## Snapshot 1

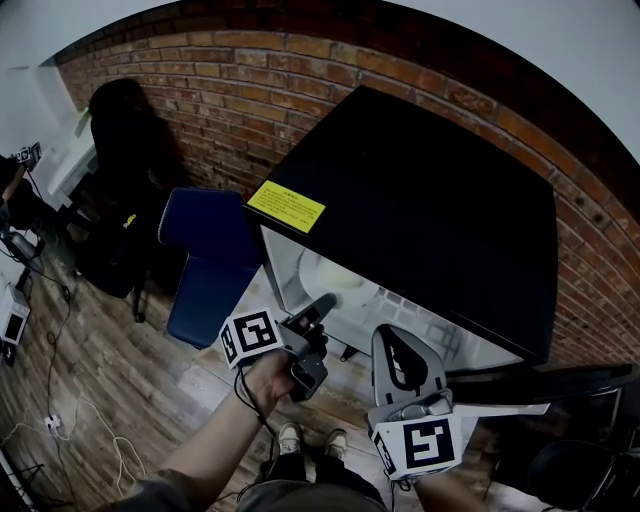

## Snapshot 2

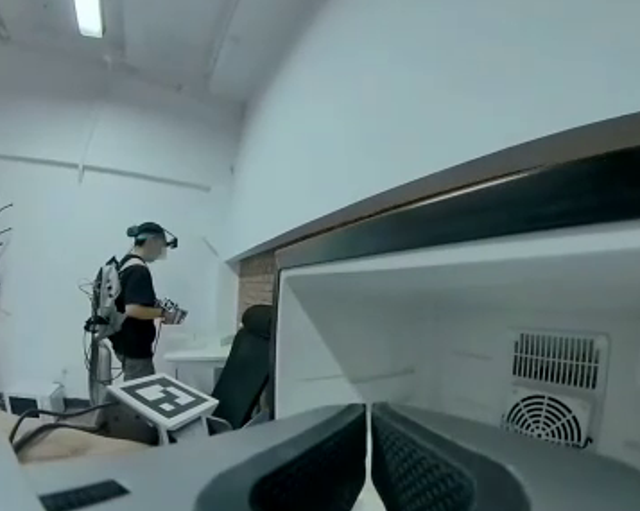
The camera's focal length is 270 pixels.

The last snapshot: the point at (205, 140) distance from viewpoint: 2.7 meters
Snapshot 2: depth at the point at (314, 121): 1.0 meters
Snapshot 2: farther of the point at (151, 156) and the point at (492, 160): the point at (151, 156)
